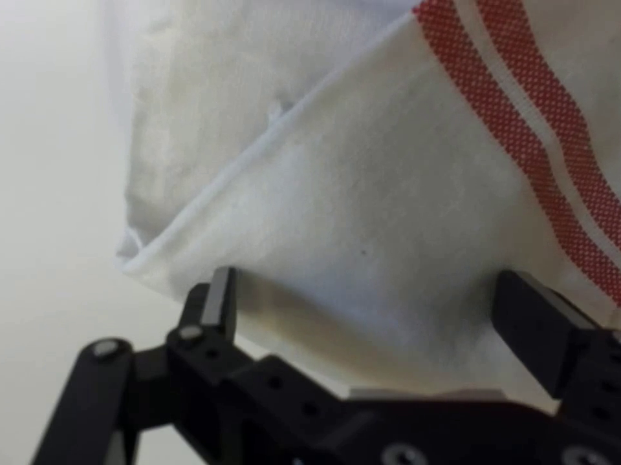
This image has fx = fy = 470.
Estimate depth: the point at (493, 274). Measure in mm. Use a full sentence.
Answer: The point at (493, 274) has a depth from the camera of 167 millimetres.
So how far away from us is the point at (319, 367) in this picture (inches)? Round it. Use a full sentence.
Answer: The range from the camera to the point at (319, 367) is 7 inches.
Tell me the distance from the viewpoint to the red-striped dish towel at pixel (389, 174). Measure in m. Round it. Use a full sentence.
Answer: The camera is separated from the red-striped dish towel at pixel (389, 174) by 0.15 metres.
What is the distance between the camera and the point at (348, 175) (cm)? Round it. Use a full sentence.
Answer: The point at (348, 175) appears at a camera distance of 15 centimetres.
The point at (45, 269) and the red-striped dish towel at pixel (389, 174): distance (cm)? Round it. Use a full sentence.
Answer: The direct distance between the point at (45, 269) and the red-striped dish towel at pixel (389, 174) works out to 17 centimetres.
